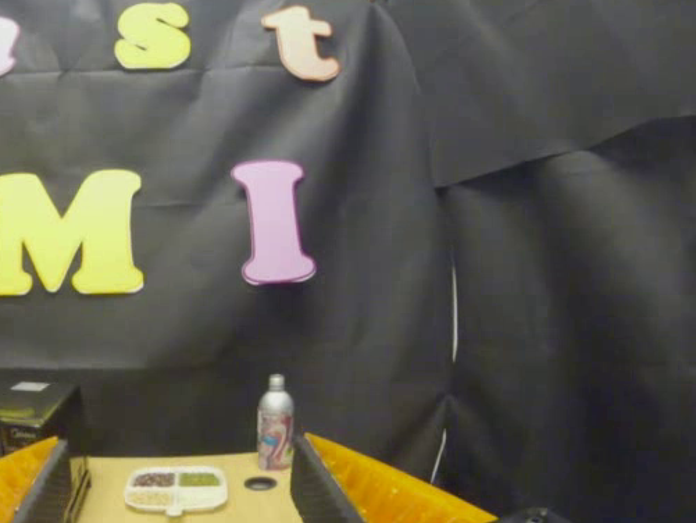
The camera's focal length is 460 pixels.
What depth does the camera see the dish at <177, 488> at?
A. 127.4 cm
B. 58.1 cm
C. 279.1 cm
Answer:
B
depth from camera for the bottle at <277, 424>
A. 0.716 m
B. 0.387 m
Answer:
A
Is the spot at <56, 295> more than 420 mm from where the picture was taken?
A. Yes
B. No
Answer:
A
